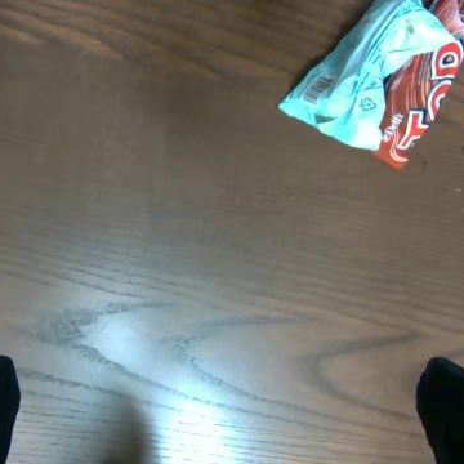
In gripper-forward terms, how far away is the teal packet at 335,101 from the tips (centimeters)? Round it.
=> 23 cm forward.
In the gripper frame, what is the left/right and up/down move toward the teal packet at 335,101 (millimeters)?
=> Go 83 mm to the right and 26 mm up.
